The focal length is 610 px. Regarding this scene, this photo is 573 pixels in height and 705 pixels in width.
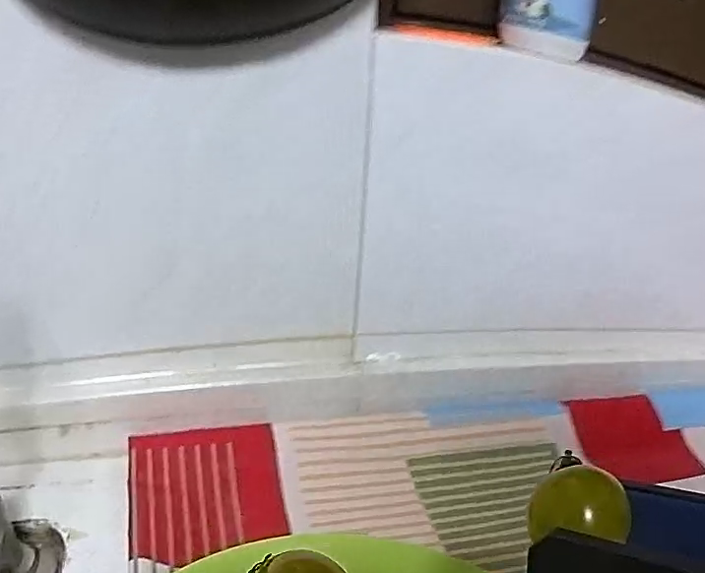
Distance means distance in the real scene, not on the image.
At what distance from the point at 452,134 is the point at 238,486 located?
23.7 centimetres

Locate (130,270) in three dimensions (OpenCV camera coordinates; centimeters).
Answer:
(-12.4, -1.3, 32.6)

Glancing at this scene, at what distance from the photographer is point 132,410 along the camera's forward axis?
342 mm

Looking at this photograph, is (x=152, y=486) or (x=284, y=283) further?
(x=284, y=283)

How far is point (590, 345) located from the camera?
0.432m

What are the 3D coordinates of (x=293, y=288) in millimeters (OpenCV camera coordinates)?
(-34, 1, 359)

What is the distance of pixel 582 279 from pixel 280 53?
25.2 cm

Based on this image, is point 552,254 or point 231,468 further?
point 552,254

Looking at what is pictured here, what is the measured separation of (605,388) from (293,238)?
0.261 meters

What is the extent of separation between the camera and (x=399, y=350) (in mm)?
394

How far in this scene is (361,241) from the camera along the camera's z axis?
1.176 ft

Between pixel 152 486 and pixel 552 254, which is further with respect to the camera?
pixel 552 254

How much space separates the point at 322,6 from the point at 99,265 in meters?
0.185

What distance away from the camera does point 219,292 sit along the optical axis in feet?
1.138

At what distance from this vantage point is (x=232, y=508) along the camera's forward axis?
0.994 ft

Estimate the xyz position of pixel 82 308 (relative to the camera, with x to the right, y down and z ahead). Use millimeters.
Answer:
(-155, 7, 326)

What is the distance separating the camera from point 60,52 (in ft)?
0.889

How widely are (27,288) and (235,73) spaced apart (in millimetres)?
166

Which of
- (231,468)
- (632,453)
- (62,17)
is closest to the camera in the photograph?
(62,17)

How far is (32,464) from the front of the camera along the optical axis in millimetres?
326

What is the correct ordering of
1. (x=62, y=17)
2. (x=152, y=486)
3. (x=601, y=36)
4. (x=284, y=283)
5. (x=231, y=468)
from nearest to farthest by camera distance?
(x=62, y=17) < (x=152, y=486) < (x=231, y=468) < (x=284, y=283) < (x=601, y=36)

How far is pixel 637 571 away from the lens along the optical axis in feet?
0.351

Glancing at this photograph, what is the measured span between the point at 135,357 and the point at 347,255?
140mm
